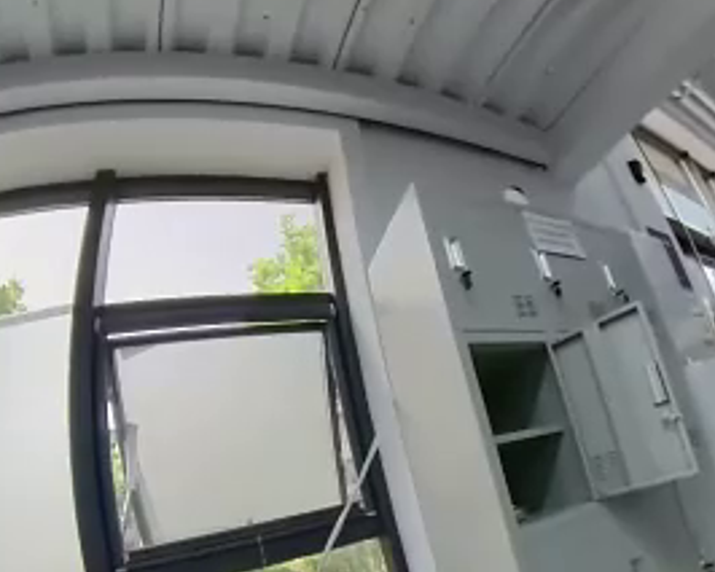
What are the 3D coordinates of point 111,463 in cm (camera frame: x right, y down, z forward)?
(-83.2, 50.1, 122.6)

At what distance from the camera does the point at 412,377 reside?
1.079 metres

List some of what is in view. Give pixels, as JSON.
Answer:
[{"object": "lockers", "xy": [533, 522]}]

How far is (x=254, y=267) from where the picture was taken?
5.856 ft

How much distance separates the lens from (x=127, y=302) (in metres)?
1.508

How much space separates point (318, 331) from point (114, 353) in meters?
0.757

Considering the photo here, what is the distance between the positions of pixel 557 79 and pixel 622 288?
4.697ft

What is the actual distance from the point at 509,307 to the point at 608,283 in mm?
469

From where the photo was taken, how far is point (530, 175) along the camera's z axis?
2.205 m

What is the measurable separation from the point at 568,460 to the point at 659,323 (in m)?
0.678

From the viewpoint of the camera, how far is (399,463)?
117.9 cm

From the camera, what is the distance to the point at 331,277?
1.744m

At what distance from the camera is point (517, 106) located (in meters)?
2.196

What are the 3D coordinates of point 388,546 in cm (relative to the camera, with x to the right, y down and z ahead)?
(6.1, 85.8, 118.2)

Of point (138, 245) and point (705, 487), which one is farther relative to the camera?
point (138, 245)

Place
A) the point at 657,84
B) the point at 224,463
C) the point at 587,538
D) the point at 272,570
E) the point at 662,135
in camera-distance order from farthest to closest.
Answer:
the point at 662,135, the point at 657,84, the point at 224,463, the point at 272,570, the point at 587,538

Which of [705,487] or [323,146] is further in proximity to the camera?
[323,146]

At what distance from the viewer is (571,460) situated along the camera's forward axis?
0.841 metres
